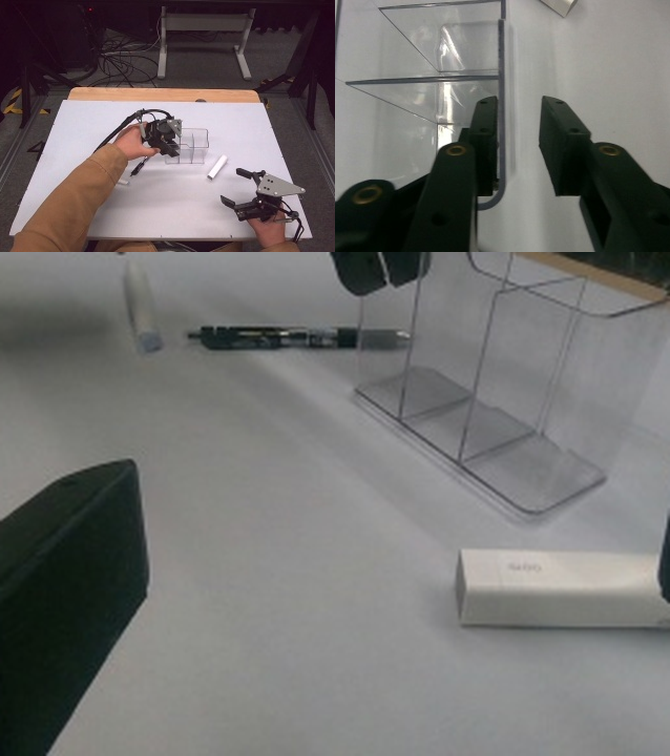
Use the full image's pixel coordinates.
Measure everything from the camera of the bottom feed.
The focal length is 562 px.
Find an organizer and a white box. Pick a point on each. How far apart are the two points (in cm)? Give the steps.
Organizer: pixel (518, 354), depth ≈ 20.0 cm
White box: pixel (555, 589), depth ≈ 17.8 cm
Offset across the image ≈ 7.8 cm
Depth offset = 20.0 − 17.8 = 2.2 cm
Total distance = √(offset across the image² + depth offset²) = √(7.8² + 2.2²) = 8.1 cm
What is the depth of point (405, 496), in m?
0.243
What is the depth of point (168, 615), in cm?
19.0
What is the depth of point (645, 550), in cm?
21.9
